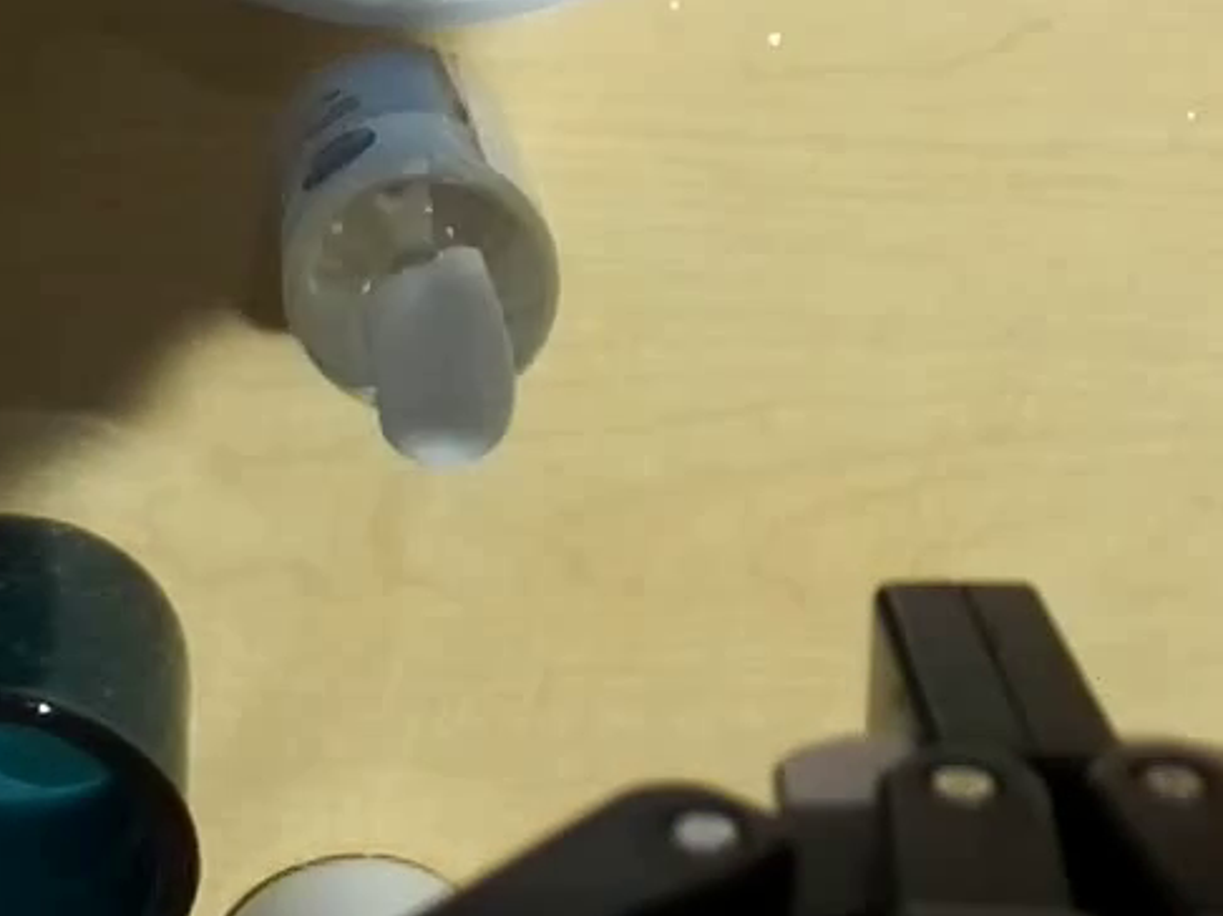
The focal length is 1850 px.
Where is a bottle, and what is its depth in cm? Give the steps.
Location: (418, 252)
Edge pixels: (293, 326), (525, 195)
Size in pixels = √((525 − 293)² + (326 − 195)²) = 266 px
Actual size ≈ 5.6 cm
Distance = focal length × actual size ÷ size in pixels = 1850 × 5.6 ÷ 266 = 38.9 cm
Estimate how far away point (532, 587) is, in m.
0.55
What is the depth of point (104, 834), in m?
0.51
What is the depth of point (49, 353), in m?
0.48
